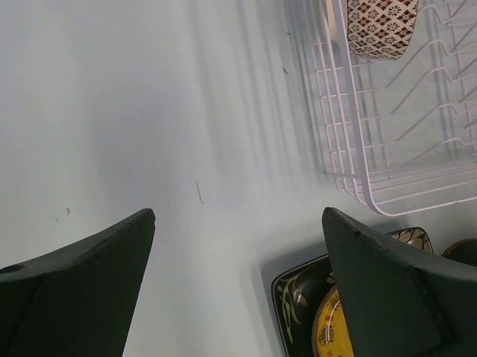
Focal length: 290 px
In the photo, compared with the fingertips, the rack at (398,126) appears higher.
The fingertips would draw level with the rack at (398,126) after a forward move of 19.4 cm.
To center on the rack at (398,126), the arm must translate right.
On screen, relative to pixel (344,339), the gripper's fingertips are higher.
